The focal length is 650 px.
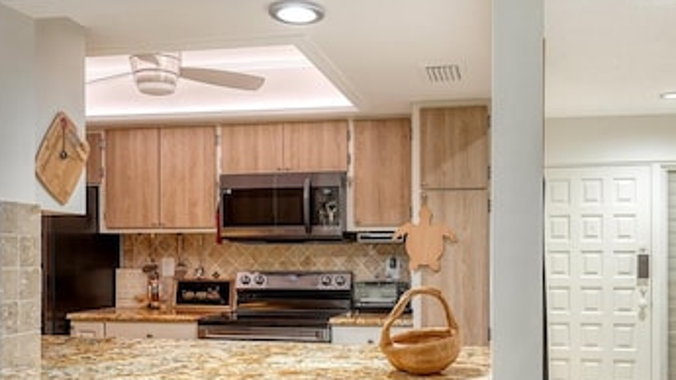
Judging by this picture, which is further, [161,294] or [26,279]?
[161,294]

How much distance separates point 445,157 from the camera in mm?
3830

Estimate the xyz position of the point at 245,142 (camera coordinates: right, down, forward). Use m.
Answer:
(-0.60, -0.31, 4.43)

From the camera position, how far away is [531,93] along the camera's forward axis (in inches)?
64.1

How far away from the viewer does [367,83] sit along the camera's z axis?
3.34m

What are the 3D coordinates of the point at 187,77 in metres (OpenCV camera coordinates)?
(-0.70, -0.52, 3.16)

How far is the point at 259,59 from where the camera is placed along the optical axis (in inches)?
159

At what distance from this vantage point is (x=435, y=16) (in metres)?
2.28

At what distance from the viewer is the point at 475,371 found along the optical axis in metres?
1.83

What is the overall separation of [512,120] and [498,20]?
25 centimetres

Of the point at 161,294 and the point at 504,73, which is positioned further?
the point at 161,294

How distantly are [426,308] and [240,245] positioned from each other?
5.32ft

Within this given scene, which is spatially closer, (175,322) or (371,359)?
(371,359)

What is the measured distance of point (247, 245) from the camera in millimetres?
4716

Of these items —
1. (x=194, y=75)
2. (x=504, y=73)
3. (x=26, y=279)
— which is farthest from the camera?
(x=194, y=75)

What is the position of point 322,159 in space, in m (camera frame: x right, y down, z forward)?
(-0.10, -0.19, 4.28)

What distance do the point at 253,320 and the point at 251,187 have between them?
0.86m

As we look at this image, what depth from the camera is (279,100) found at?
4.24 metres

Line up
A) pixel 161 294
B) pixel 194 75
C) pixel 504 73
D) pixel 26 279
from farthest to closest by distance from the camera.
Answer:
pixel 161 294 > pixel 194 75 > pixel 26 279 > pixel 504 73

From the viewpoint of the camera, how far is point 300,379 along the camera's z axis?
1.74 metres

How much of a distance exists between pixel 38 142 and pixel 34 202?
19 cm

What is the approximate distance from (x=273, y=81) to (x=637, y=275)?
3.11 metres

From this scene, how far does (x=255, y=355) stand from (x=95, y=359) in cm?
50
